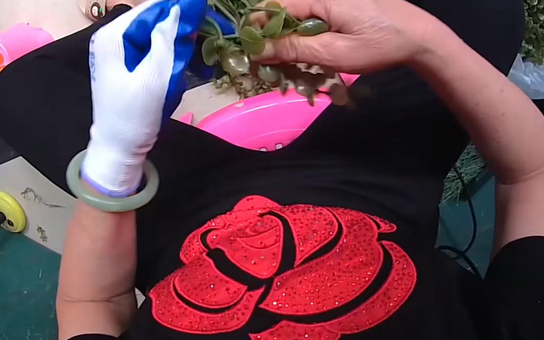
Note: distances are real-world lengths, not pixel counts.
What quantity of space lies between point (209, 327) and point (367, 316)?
0.10m

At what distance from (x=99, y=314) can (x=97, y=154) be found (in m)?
0.16

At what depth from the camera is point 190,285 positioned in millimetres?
213

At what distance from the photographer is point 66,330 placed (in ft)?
0.72

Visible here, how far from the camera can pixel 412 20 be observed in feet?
0.56

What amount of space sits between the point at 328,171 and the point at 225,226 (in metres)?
0.16

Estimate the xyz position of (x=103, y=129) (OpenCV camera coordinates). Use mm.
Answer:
(-108, -24, 181)

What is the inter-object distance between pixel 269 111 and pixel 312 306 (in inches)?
12.37

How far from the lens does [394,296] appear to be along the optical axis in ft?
0.60

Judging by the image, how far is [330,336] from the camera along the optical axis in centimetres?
19.0

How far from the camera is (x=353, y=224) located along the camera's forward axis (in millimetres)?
237

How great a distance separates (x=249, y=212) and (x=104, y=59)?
7.11 inches

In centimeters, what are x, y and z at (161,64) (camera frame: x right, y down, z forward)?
(-6.1, -5.8, 16.0)

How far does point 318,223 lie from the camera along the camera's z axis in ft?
0.80

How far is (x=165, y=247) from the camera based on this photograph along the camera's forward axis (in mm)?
328

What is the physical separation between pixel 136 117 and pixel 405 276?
202 mm

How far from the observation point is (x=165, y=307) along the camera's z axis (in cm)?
20.1

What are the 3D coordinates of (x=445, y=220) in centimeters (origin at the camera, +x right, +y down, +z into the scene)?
(51.8, 16.2, 82.4)
